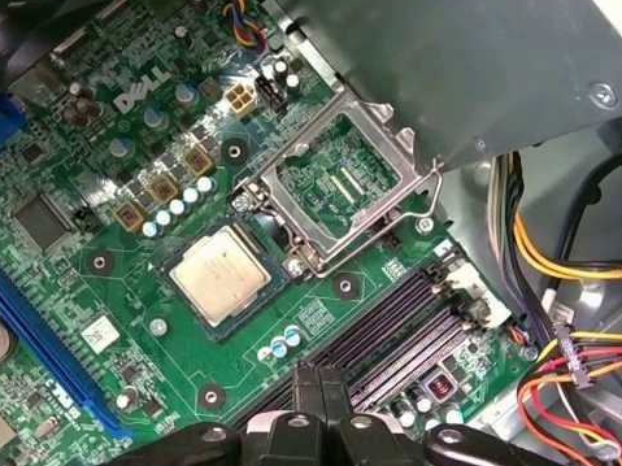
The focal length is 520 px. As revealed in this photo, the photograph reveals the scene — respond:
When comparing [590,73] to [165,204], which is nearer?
[590,73]

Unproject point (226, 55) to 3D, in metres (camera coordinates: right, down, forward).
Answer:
(-0.036, -0.077, 0.219)

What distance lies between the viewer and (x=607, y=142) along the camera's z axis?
23.8 centimetres

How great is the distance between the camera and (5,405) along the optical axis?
0.217m

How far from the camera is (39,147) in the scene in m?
0.216

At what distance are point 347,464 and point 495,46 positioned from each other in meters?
0.094

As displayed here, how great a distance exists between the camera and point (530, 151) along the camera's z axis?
0.237 metres

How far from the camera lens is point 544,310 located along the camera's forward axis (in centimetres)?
22.1

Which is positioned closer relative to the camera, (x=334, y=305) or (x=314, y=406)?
(x=314, y=406)

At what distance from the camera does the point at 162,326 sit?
0.714 feet

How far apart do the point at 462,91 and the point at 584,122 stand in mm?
42

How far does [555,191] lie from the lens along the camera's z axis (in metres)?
0.239

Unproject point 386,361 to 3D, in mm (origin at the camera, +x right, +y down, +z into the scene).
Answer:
(32, 54, 219)

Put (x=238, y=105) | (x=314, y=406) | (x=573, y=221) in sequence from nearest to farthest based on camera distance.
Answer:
1. (x=314, y=406)
2. (x=238, y=105)
3. (x=573, y=221)

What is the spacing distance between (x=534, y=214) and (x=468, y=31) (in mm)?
142

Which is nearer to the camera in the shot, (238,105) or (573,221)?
(238,105)

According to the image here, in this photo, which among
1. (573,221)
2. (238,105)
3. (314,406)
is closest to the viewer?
(314,406)

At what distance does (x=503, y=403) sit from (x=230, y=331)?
4.91 inches

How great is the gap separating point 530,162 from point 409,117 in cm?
8.0

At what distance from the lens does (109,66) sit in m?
0.217

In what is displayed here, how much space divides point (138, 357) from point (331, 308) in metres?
0.086

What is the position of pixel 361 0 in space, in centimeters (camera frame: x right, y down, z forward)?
(1.5, -7.1, 15.6)

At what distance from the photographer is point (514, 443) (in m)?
0.235
